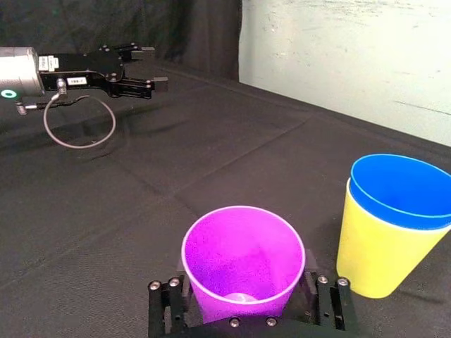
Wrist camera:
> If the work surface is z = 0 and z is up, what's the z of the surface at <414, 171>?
Approx. 8.7 cm
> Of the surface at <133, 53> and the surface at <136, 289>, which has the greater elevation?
The surface at <133, 53>
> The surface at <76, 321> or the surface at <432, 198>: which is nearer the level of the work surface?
The surface at <76, 321>
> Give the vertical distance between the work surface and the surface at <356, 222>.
Approx. 7.0 cm
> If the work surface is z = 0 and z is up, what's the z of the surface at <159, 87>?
Approx. 8.2 cm
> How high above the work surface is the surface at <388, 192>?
Approx. 6.5 cm
